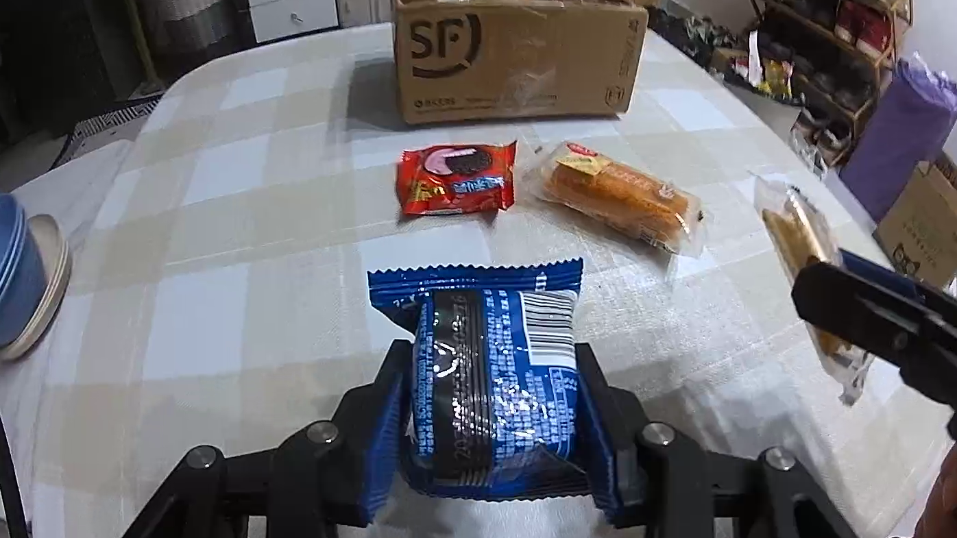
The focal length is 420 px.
**Turn the picture a quarter turn counterclockwise: would the orange bread pack seen at <624, 194> be above or below the red cookie pack seen at <459, 177>?**
above

**If this photo were printed on thin paper and viewed through the back against a light, would the red cookie pack seen at <459, 177> appear to the left or right of the orange bread pack seen at <624, 194>?**
right

**In a depth map coloured red for near and blue for far, would the orange bread pack seen at <624, 194> be redder than the blue cookie pack seen at <497, 376>?**
no

